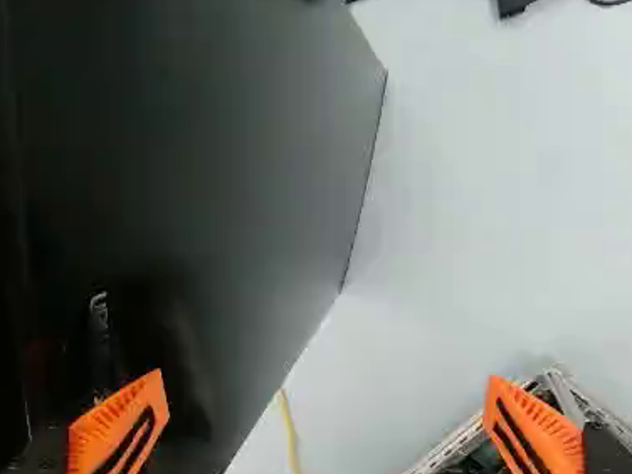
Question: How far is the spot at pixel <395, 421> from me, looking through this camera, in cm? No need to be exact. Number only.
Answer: 95

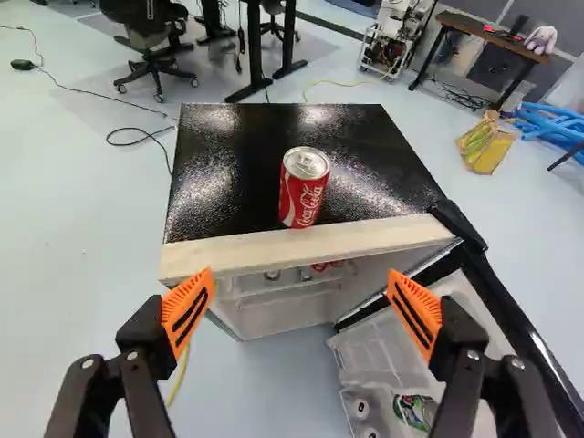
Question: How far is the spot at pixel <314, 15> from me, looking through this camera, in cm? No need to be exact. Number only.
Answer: 335

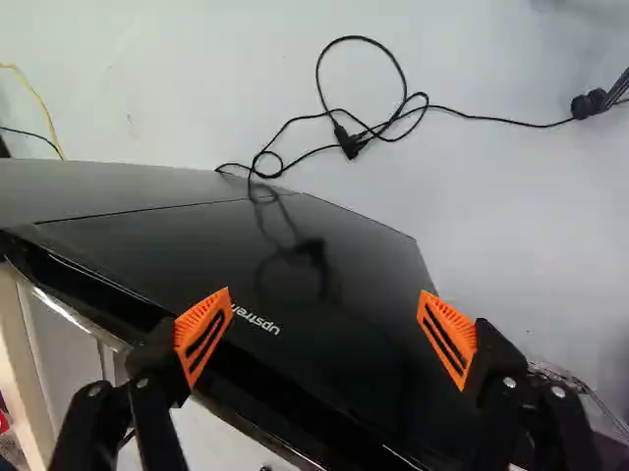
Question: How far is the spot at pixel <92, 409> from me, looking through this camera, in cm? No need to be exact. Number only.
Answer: 9

